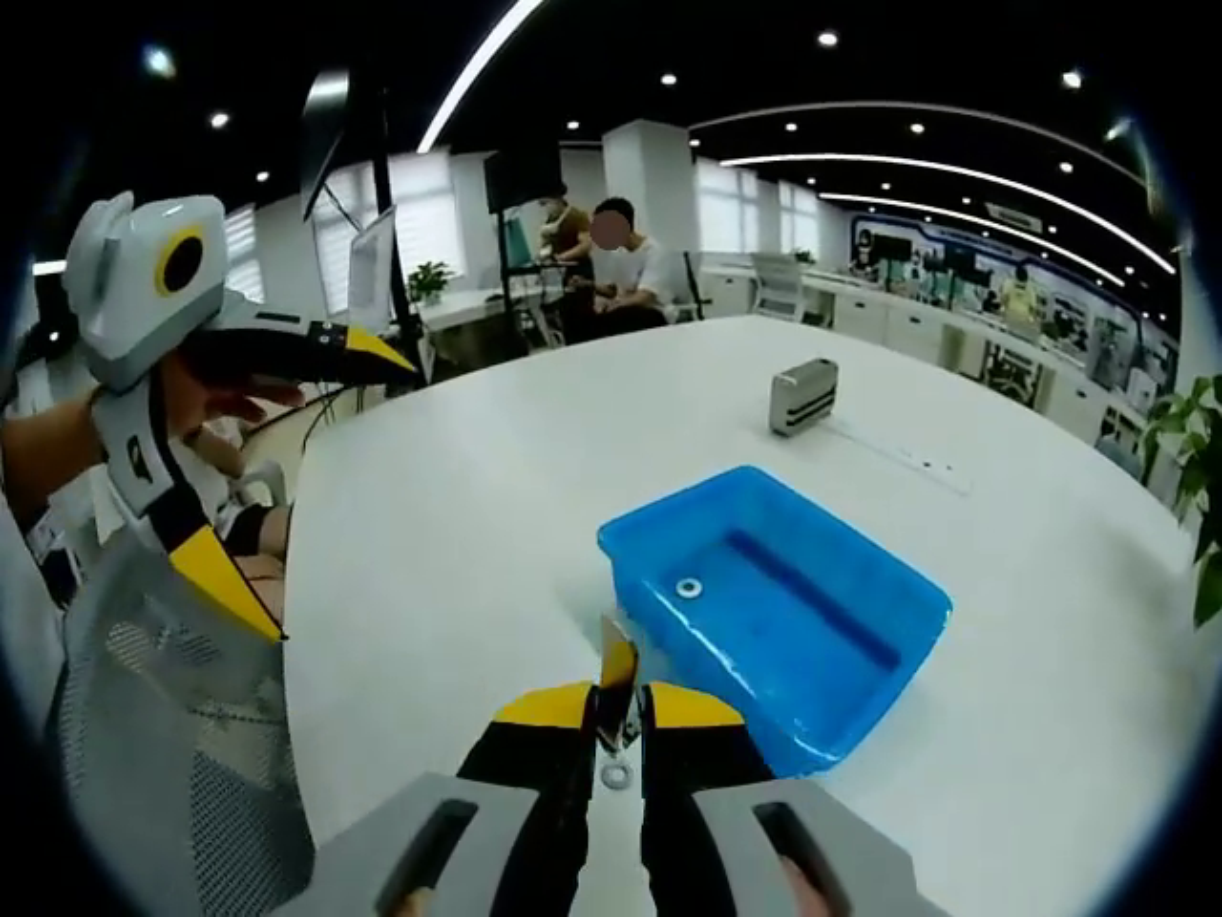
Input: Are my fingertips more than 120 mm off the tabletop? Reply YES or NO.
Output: NO
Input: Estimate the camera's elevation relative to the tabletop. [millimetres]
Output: around 192 mm
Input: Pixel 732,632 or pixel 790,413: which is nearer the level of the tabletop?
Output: pixel 732,632
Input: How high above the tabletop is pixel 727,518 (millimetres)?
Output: around 21 mm
